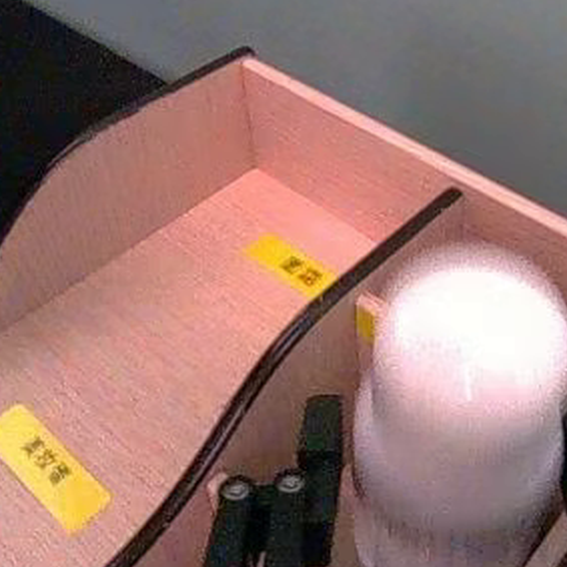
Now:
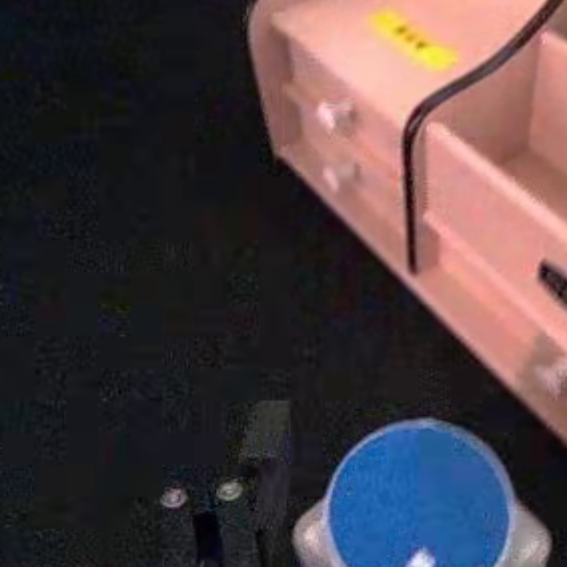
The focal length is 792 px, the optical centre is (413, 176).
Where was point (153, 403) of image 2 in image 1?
out of view
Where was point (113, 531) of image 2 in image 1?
out of view
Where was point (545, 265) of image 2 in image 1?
out of view
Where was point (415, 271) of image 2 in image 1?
out of view
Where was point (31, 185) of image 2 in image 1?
out of view
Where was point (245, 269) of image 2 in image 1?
out of view
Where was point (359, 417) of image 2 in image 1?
out of view
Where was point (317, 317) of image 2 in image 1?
out of view
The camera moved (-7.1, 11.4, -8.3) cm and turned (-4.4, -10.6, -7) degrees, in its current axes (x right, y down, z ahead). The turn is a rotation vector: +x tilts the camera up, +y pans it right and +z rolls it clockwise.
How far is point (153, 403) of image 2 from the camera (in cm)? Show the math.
In image 1: out of view, so can't triangulate
Estimated depth: about 30.9 cm
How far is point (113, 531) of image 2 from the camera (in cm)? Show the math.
In image 1: out of view, so can't triangulate
Estimated depth: about 27.4 cm
